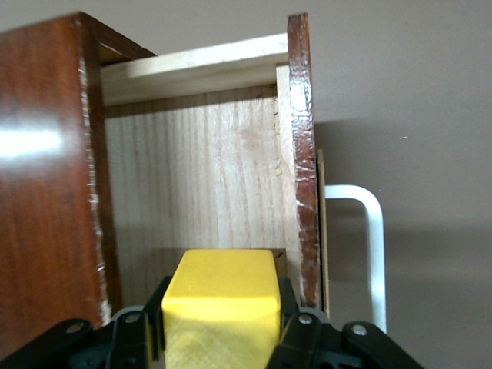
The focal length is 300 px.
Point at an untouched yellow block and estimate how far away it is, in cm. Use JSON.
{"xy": [221, 301], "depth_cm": 12.8}
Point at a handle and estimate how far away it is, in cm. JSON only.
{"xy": [340, 191], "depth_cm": 16.7}
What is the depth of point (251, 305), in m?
0.128
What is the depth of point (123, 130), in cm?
22.8
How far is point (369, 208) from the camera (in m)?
0.161
